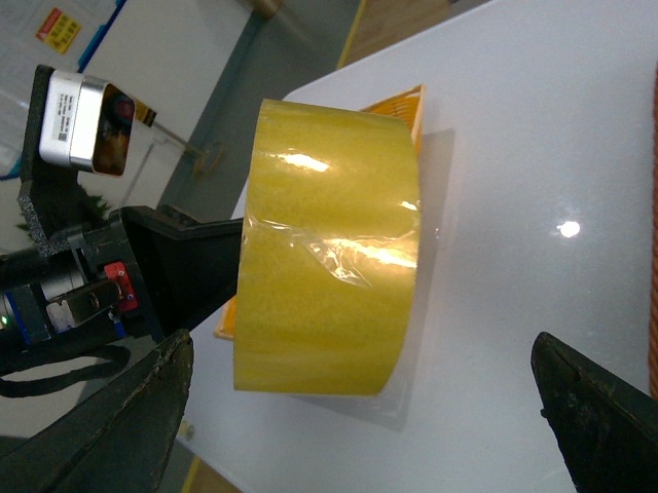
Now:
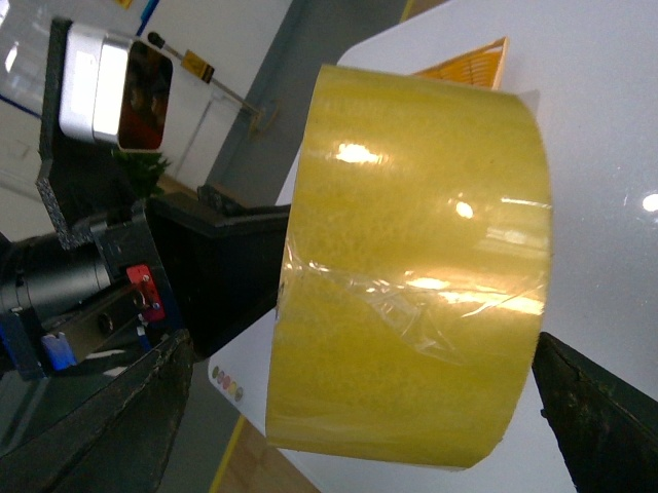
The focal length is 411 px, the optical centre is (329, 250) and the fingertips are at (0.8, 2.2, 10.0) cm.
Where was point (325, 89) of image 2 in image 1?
[267, 112]
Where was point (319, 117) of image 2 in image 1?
[263, 130]
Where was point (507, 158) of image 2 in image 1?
[390, 154]
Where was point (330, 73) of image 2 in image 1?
[270, 103]
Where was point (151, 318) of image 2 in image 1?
[125, 308]
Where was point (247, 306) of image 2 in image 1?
[208, 297]
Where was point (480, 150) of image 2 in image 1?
[372, 149]
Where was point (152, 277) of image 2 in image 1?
[127, 272]
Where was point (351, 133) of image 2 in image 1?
[286, 140]
